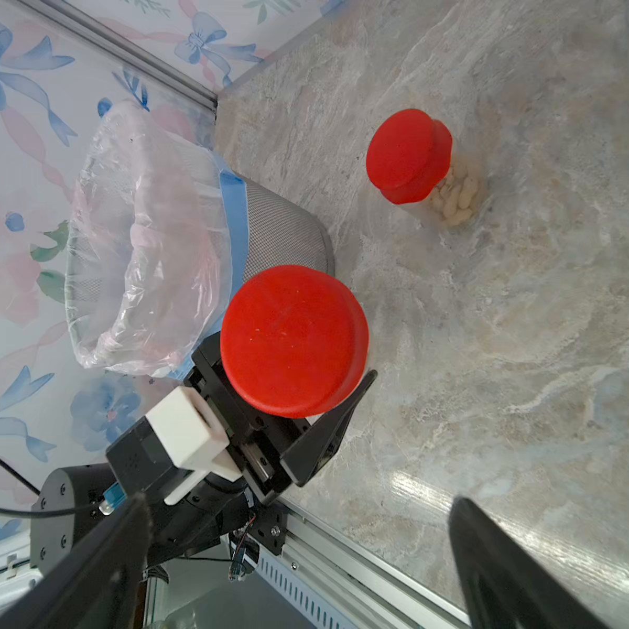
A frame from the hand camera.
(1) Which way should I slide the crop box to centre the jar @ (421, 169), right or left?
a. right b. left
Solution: a
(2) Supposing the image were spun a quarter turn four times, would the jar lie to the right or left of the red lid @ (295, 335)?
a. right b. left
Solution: a
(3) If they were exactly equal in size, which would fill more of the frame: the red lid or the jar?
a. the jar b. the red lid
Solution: b
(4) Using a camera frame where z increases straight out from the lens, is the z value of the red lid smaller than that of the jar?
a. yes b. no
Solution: a
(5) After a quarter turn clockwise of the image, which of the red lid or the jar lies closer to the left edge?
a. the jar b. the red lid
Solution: b
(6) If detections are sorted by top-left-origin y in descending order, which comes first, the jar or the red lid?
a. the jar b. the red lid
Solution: b
